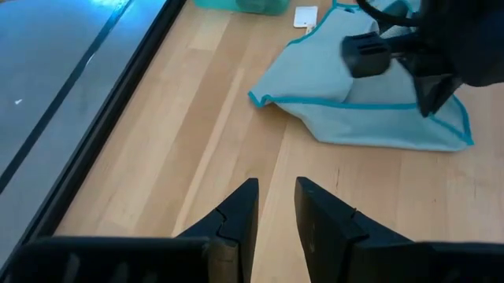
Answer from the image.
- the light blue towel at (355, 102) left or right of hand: right
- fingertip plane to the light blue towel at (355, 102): 22 centimetres
